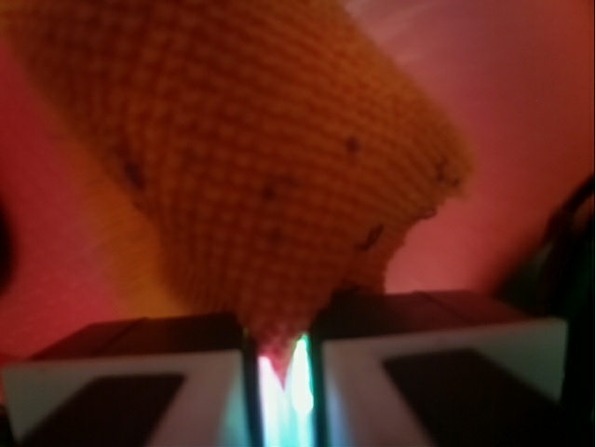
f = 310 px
In this image, the depth of pixel (564, 78) is roughly three inches.
In this photo, of pixel (455, 209) and pixel (468, 25), the more distant one is pixel (455, 209).
Relative to the camera, pixel (541, 123) sits at a depth of three inches.
